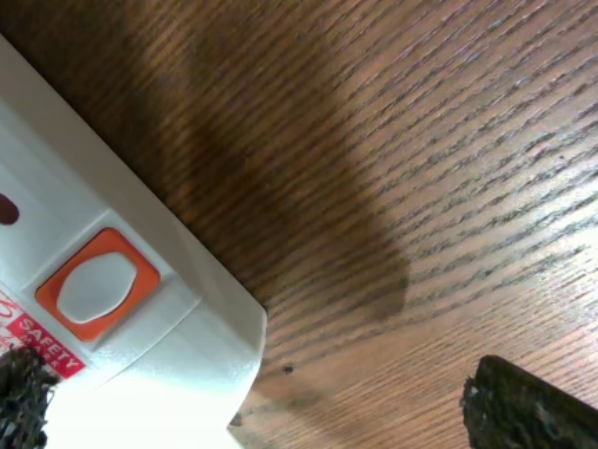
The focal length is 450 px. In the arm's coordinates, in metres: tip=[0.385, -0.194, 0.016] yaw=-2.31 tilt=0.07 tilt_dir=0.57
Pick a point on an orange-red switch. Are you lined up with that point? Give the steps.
Orange-red switch: at (94, 290)
Where the gripper would land: (263, 350)
Error right in the image ≈ -0.035 m
Error up in the image ≈ 0.019 m
Image right, in the arm's axes = (cos(yaw), sin(yaw)) = (cos(-2.31), sin(-2.31)) = (-0.674, -0.739)
Image up, in the arm's axes = (-sin(yaw), cos(yaw)) = (0.739, -0.674)
Move = error right * image right + error up * image up = -0.035 * (-0.674, -0.739) + 0.019 * (0.739, -0.674) = (0.038, 0.013) m
New position = tip + move = (0.385, -0.194) + (0.038, 0.013) = (0.423, -0.181) m
Distance to move = sqrt(0.038^2 + 0.013^2) = 0.040 m
Lined up (within 0.02 m)? 0.040 >= 0.02, so no
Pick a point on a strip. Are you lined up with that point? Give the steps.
Strip: at (17, 225)
Where the gripper would land: (263, 350)
Error right in the image ≈ -0.047 m
Error up in the image ≈ 0.033 m
Image right, in the arm's axes = (cos(yaw), sin(yaw)) = (cos(-2.31), sin(-2.31)) = (-0.674, -0.739)
Image up, in the arm's axes = (-sin(yaw), cos(yaw)) = (0.739, -0.674)
Move = error right * image right + error up * image up = -0.047 * (-0.674, -0.739) + 0.033 * (0.739, -0.674) = (0.056, 0.012) m
New position = tip + move = (0.385, -0.194) + (0.056, 0.012) = (0.441, -0.182) m
Distance to move = sqrt(0.056^2 + 0.012^2) = 0.057 m
Lined up (within 0.02 m)? 0.057 >= 0.02, so no
